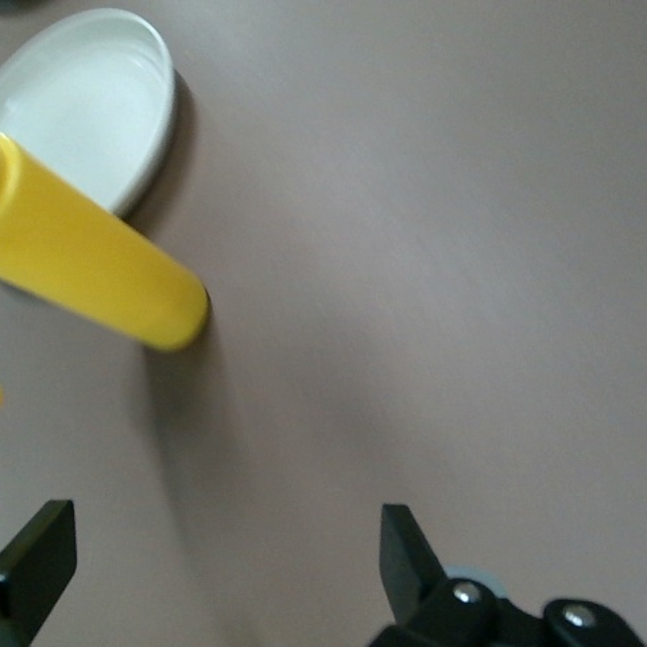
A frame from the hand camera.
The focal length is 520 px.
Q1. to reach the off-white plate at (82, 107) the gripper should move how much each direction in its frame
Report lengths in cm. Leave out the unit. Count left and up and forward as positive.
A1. 11.9, 19.1, 23.2

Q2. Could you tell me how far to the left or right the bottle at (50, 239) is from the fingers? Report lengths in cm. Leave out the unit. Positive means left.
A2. 7.6

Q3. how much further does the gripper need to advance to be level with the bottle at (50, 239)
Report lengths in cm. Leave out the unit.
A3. 5.6

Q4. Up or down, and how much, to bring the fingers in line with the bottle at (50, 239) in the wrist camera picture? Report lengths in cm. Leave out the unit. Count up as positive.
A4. 8.9

